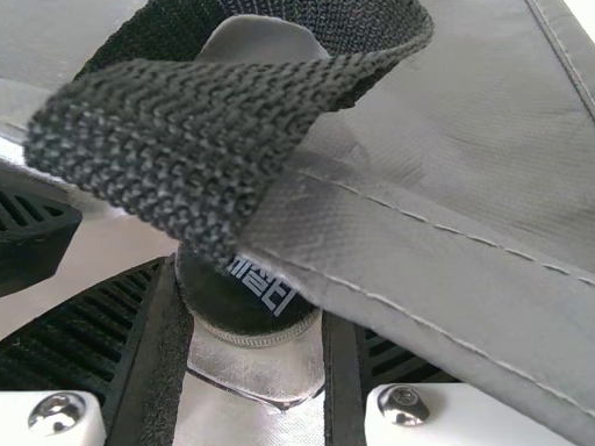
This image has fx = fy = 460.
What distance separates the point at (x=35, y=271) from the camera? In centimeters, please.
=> 10.2 centimeters
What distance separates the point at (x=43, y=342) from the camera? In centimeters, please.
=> 8.2 centimeters
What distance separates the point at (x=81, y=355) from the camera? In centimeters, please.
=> 8.0 centimeters
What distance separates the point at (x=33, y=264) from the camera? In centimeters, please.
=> 9.9 centimeters
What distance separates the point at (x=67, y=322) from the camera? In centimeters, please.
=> 8.7 centimeters
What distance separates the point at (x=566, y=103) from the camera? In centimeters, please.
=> 28.6 centimeters
